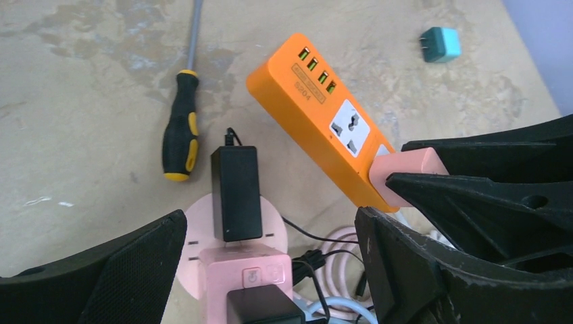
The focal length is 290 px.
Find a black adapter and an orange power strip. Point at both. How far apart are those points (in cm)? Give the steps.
Black adapter: pixel (237, 221), depth ≈ 21.0 cm
Orange power strip: pixel (295, 86), depth ≈ 19.4 cm
Difference across the image ≈ 10.2 cm
Depth difference = 21.0 - 19.4 = 1.6 cm
Straight-line distance = √(difference across the image² + depth difference²) = √(10.2² + 1.6²) = 10.3 cm
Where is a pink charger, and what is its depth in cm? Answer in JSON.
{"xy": [418, 161], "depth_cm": 19.2}
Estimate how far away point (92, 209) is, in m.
0.24
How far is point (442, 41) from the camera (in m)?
0.39
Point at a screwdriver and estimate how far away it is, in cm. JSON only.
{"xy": [180, 136], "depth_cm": 24.5}
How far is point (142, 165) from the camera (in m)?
0.26
